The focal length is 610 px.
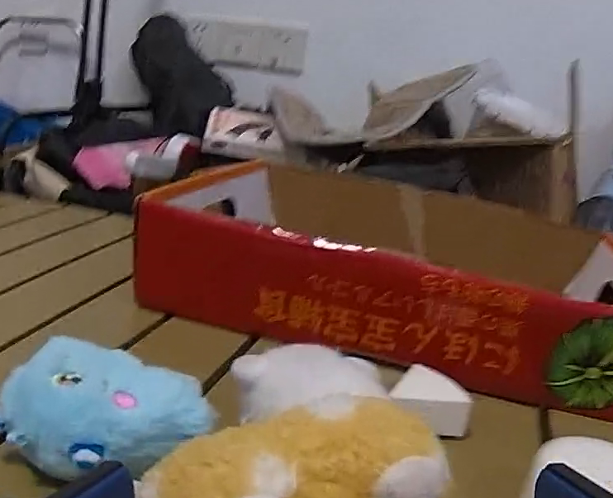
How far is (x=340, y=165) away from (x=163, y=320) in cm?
37.2

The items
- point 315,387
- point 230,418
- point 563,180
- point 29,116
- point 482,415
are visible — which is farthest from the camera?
point 29,116

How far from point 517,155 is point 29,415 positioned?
603 millimetres

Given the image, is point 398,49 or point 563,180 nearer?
point 563,180

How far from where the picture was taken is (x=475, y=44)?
101.4 centimetres

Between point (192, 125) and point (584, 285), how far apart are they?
717 mm

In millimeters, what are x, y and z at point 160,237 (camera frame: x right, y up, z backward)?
(-90, 8, -373)

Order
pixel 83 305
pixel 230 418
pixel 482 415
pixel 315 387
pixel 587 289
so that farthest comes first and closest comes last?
1. pixel 587 289
2. pixel 83 305
3. pixel 482 415
4. pixel 230 418
5. pixel 315 387

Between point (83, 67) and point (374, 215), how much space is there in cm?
63.3

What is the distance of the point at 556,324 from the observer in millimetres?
313

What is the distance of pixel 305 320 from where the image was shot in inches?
14.11

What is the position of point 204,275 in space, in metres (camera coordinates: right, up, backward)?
(-0.062, -0.016, -0.371)

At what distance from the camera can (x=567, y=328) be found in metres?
0.31

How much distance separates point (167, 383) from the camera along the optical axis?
234 millimetres

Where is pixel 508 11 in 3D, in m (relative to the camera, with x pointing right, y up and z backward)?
(0.346, 0.426, -0.984)

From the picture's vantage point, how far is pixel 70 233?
539 millimetres

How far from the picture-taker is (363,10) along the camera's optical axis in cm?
105.4

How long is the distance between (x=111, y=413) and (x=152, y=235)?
0.18 metres

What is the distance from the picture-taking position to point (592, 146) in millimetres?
992

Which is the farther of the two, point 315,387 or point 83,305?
point 83,305

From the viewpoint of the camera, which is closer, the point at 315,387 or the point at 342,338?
the point at 315,387

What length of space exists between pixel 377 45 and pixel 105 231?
690 millimetres

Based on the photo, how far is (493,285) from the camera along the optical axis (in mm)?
319
